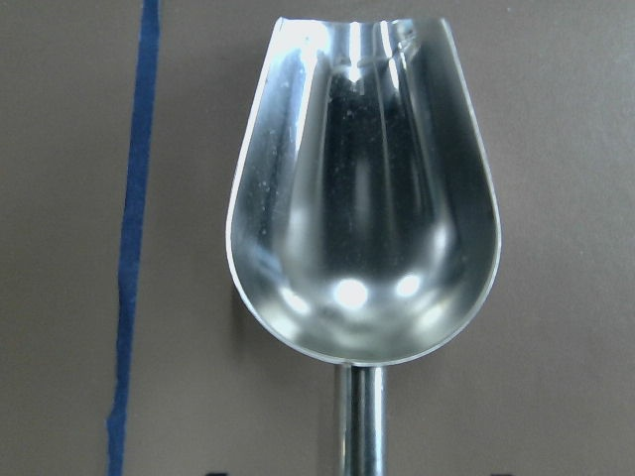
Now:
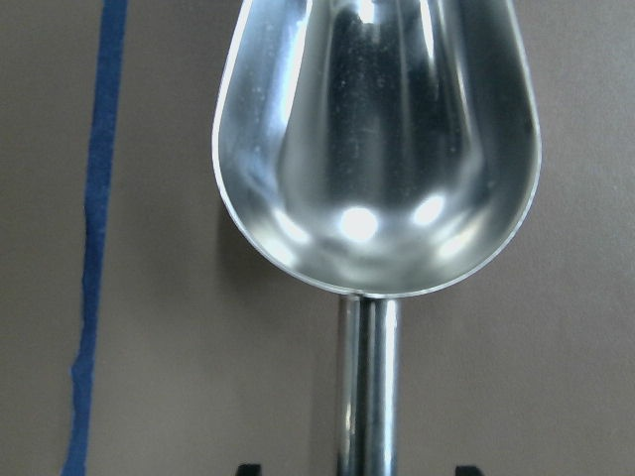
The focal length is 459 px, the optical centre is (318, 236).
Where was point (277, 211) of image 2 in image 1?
[281, 287]
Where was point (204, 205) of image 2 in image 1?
[220, 276]
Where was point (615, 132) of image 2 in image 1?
[578, 203]
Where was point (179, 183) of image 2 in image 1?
[198, 258]
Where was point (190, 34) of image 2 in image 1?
[206, 131]
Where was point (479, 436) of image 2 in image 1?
out of view
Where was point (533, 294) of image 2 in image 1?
[512, 348]
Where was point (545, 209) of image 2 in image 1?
[518, 273]
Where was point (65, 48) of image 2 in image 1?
[102, 146]
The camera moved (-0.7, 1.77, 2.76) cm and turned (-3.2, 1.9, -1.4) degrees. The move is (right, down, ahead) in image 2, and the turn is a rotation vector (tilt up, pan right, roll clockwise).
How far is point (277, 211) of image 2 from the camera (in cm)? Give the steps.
In image 1: (281, 287)
Lens distortion: small
Without the rotation = (281, 287) rotated by (3.2, -1.9, 1.4) degrees = (265, 260)
Disparity in y = 260 - 211 = 49 px
Pixels from centre = 260 - 236 = 24 px
Depth = (focal length * move down - pixels from centre * move ahead) / disparity = (459 * 1.77 - 24 * 2.76) / 49 = (812.43 - 66.24) / 49 = 746.19 / 49 = 15.2 cm
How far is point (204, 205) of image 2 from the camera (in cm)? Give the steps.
In image 1: (220, 276)
Lens distortion: small
Without the rotation = (220, 276) rotated by (3.2, -1.9, 1.4) degrees = (204, 248)
Disparity in y = 248 - 205 = 43 px
Pixels from centre = 248 - 236 = 12 px
Depth = (focal length * move down - pixels from centre * move ahead) / disparity = (459 * 1.77 - 12 * 2.76) / 43 = (812.43 - 33.12) / 43 = 779.31 / 43 = 18.1 cm
